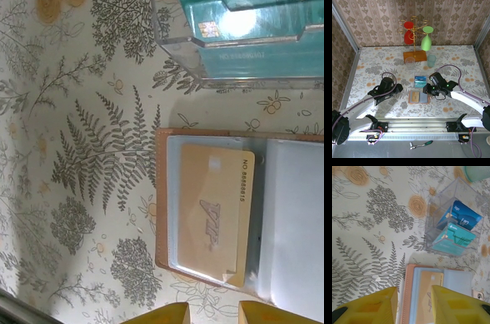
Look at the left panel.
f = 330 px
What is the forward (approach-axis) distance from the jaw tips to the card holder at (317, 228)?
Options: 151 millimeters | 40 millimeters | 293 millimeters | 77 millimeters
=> 77 millimeters
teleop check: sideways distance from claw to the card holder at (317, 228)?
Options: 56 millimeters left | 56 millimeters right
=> 56 millimeters right
